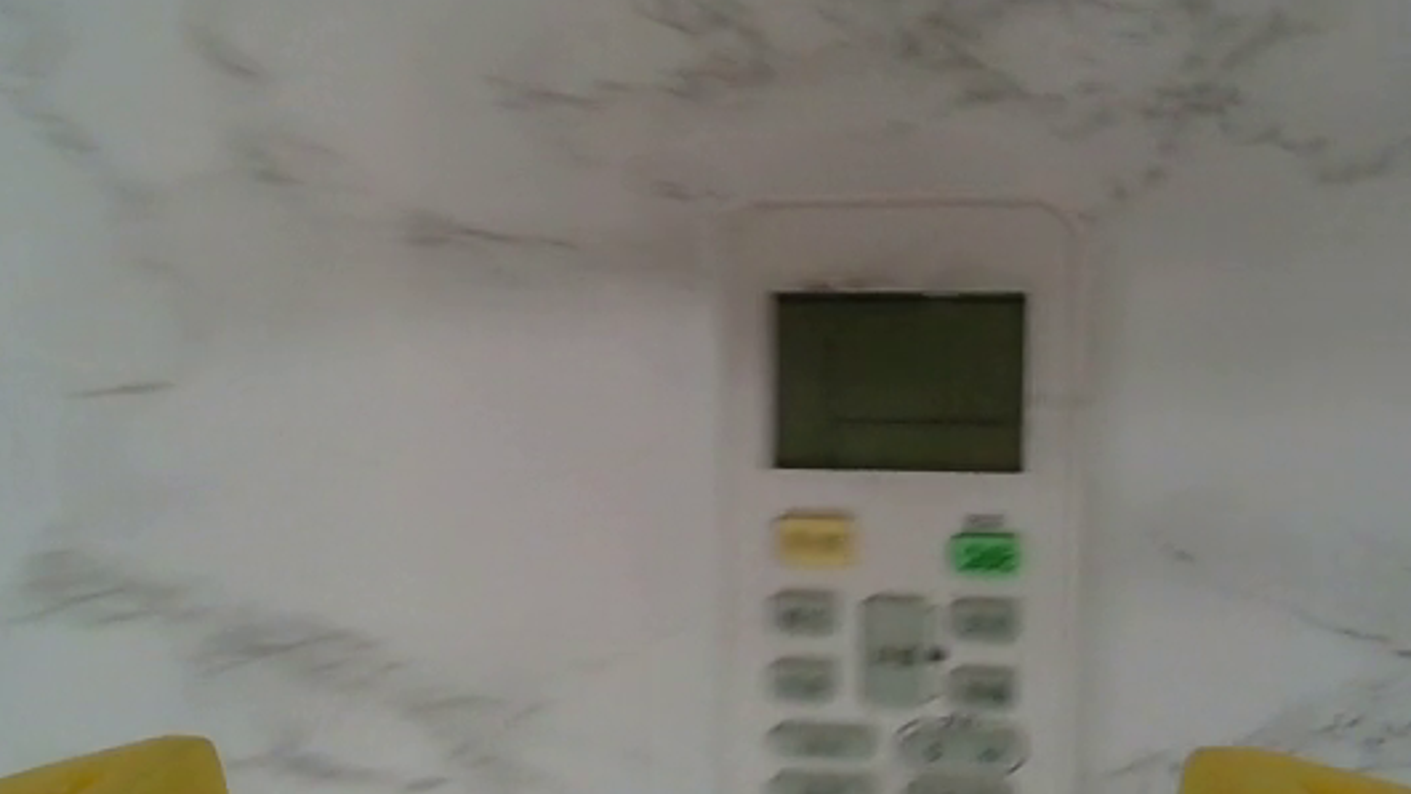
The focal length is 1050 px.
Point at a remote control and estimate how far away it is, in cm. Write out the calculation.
Pixel: (903, 337)
Edges: (725, 611), (1076, 611)
Apparent size = 1076 - 725 = 351 px
Actual size ~ 5.8 cm
Distance = focal length * actual size / apparent size = 1050 * 5.8 / 351 = 17.4 cm
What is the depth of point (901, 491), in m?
0.174
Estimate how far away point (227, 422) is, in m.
0.189
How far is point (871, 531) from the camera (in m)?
0.175
